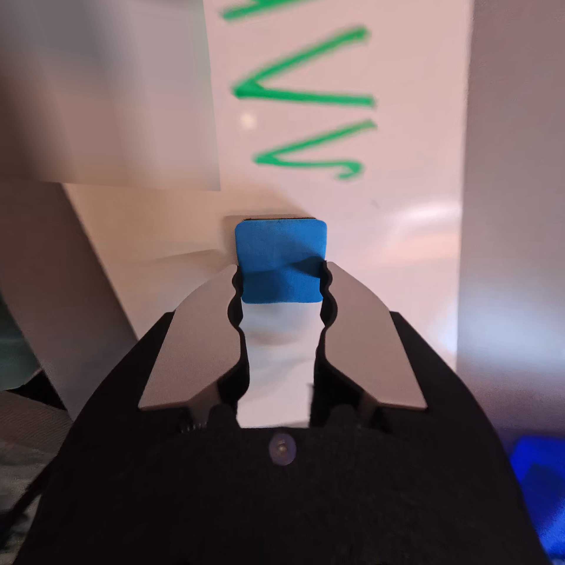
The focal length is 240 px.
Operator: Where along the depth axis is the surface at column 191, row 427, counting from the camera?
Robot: 0.06m
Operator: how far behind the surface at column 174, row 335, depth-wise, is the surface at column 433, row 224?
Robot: 0.07m
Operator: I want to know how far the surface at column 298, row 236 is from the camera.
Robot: 0.13m
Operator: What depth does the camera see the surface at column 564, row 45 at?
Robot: 0.12m
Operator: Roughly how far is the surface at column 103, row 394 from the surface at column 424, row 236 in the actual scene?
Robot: 0.17m
